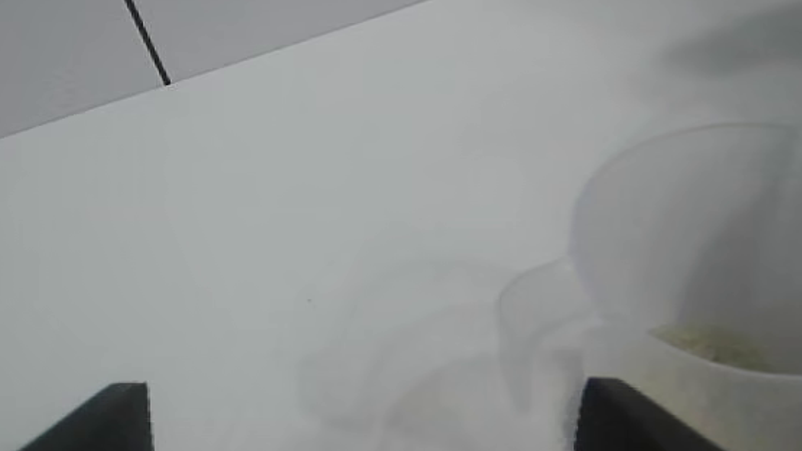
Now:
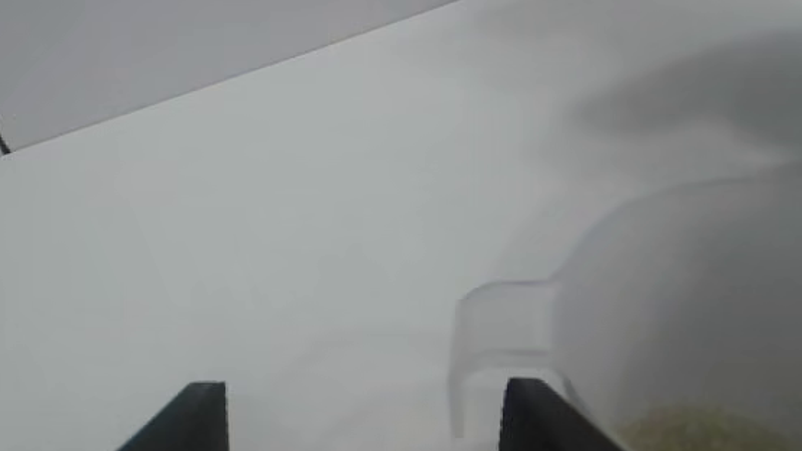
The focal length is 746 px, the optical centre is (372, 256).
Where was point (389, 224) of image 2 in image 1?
[496, 144]
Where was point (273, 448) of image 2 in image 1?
[401, 306]
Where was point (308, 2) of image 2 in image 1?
out of view
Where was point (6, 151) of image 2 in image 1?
[167, 82]
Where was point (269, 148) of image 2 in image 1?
[390, 82]
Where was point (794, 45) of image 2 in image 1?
out of view
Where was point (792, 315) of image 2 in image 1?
out of view
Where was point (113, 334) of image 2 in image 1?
[268, 223]
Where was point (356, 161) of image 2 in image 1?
[467, 93]
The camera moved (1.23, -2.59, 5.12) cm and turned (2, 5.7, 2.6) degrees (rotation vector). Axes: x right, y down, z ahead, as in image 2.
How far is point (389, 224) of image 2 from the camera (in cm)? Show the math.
Same point in image 1: (496, 144)
Lens distortion: small
Corrected for the turn = (496, 144) rotated by (-2, -5.7, -2.6) degrees = (416, 168)
Disparity in y = 168 - 224 = -56 px
Pixels from centre = 168 - 256 = -88 px
Depth = (focal length * move down - pixels from centre * move ahead) / disparity = (746 * (-2.59) - (-88) * 5.12) / (-56) = (-1932.14 - (-450.56)) / (-56) = -1481.58 / (-56) = 26.5 cm
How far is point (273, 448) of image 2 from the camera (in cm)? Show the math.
Same point in image 1: (401, 306)
Lens distortion: small
Corrected for the turn = (401, 306) rotated by (-2, -5.7, -2.6) degrees = (330, 333)
Disparity in y = 333 - 448 = -115 px
Pixels from centre = 333 - 256 = 77 px
Depth = (focal length * move down - pixels from centre * move ahead) / disparity = (746 * (-2.59) - 77 * 5.12) / (-115) = (-1932.14 - 394.24) / (-115) = -2326.38 / (-115) = 20.2 cm
